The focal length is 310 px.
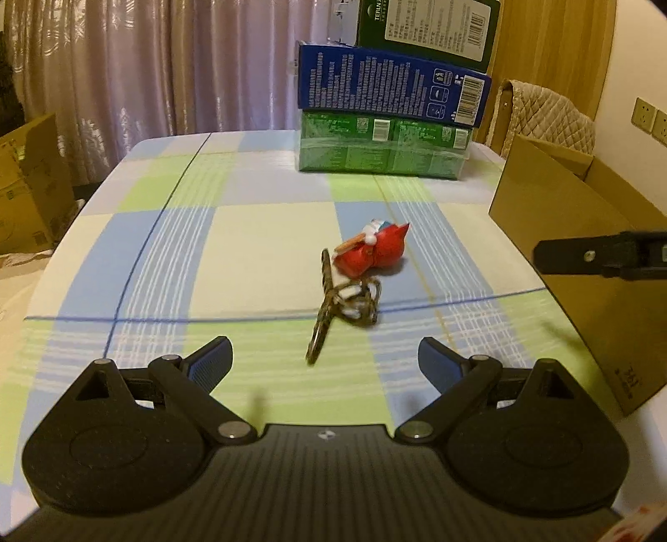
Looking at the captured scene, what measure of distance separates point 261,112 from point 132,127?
0.642 meters

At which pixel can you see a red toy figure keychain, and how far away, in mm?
(372, 251), 272 mm

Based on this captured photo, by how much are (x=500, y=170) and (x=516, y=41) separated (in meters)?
0.341

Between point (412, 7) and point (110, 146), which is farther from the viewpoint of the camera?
point (110, 146)

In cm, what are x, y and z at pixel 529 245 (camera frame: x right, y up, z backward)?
(25.4, 2.4, -33.0)

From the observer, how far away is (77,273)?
0.847ft

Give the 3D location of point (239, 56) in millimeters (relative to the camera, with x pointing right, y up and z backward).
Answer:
(-371, 888, -1072)

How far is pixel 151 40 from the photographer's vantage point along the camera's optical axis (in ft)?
3.006

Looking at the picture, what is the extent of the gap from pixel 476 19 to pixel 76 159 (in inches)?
69.10

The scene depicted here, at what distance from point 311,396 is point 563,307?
0.292 m

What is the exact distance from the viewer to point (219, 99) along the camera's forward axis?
117.4 centimetres

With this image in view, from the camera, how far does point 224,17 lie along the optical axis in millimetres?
931

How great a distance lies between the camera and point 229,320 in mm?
245

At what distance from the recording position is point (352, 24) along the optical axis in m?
0.323

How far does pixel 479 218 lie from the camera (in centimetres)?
39.7

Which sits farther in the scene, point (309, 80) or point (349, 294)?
point (309, 80)

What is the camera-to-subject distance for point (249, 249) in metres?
0.311

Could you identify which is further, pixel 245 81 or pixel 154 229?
pixel 245 81
